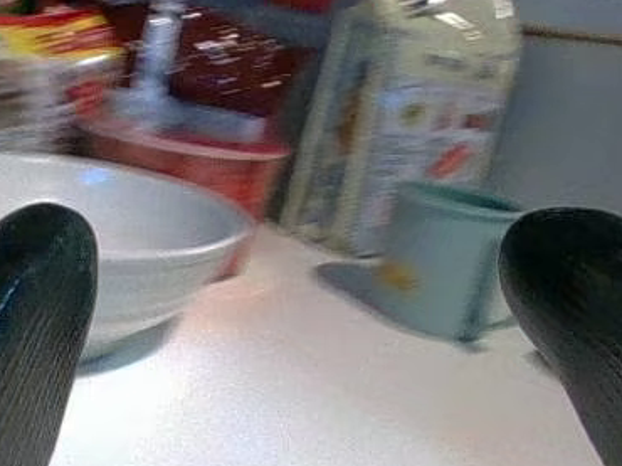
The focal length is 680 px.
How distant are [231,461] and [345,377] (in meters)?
0.098

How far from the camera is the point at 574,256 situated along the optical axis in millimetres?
88

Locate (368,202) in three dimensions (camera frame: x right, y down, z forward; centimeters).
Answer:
(4.3, -2.4, 51.9)

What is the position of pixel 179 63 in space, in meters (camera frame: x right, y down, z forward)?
(-0.095, -0.122, 0.477)

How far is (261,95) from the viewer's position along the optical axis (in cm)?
49.5

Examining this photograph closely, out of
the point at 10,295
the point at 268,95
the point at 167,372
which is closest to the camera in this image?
the point at 10,295

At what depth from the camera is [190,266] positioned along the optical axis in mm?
261

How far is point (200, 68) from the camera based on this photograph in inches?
18.93

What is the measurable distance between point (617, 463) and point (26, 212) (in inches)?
3.21

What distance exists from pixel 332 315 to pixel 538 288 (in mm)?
316

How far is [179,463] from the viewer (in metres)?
0.238

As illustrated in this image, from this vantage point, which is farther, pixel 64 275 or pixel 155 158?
pixel 155 158

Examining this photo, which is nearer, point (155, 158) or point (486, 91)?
point (155, 158)

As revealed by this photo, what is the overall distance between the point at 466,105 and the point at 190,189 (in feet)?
0.891

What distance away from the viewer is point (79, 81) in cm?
41.5

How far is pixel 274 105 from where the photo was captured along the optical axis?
0.503m

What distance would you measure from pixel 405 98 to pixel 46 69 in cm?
25.1

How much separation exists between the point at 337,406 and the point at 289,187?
290 millimetres

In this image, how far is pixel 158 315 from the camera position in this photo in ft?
0.910

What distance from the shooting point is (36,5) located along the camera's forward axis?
0.458 meters

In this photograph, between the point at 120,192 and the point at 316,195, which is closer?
the point at 120,192

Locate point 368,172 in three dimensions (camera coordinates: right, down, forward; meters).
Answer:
(0.043, -0.046, 0.510)

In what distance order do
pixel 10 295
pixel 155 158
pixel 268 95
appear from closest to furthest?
pixel 10 295, pixel 155 158, pixel 268 95
